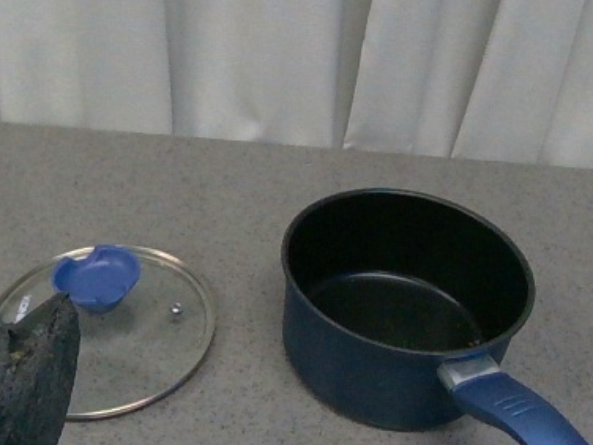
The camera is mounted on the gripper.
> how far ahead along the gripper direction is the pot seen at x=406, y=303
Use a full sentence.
Ignoring sideways offset, the pot seen at x=406, y=303 is ahead of the fingertips along the gripper's pointing direction by 31.8cm.
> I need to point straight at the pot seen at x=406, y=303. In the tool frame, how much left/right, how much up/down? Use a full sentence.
To line the gripper up with the pot seen at x=406, y=303 in its own frame, it should move 9.3cm to the right and 25.8cm down.
